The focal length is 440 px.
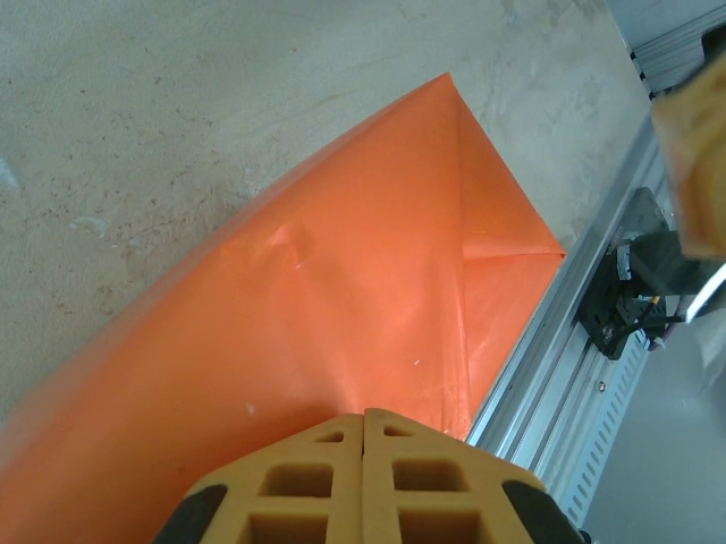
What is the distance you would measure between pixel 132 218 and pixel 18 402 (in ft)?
0.299

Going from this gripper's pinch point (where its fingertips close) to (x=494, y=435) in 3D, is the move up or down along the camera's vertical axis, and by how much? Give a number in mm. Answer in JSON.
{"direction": "down", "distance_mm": 92}

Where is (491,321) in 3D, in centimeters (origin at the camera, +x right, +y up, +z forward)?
(3.6, -1.4, 11.9)

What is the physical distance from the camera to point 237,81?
9.73 inches

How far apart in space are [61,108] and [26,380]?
0.398 ft

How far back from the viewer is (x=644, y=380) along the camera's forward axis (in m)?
0.462

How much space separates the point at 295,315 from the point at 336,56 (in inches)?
9.73

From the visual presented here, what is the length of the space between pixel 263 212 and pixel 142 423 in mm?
44

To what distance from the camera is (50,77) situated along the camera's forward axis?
7.81 inches

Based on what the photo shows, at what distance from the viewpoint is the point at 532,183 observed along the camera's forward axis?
38.7 centimetres

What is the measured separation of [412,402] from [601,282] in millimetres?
389

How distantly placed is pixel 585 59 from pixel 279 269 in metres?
0.500

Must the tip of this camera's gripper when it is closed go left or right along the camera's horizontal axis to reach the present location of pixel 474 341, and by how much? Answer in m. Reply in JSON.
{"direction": "right", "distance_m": 0.029}

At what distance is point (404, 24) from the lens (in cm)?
32.1

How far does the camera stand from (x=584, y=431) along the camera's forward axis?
1.293 feet

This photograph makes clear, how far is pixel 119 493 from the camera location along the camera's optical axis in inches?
2.68

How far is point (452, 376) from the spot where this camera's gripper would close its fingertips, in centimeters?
2.6

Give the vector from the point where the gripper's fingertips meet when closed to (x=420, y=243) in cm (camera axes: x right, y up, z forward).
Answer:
(1.4, 4.0, 1.1)

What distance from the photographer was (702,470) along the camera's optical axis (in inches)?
20.35

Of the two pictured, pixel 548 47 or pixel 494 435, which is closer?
pixel 494 435

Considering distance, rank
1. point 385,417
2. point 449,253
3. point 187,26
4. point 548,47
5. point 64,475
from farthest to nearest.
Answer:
point 548,47 > point 187,26 > point 449,253 > point 385,417 > point 64,475

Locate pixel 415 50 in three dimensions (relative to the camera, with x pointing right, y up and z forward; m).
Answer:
(0.042, 0.162, 0.325)

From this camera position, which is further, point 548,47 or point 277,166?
point 548,47

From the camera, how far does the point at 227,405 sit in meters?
0.079

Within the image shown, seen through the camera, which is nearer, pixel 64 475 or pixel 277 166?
pixel 64 475

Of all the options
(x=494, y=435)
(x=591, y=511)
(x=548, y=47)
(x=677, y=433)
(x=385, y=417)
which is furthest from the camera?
(x=677, y=433)

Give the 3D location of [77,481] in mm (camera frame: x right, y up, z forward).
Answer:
(-42, -32, 66)
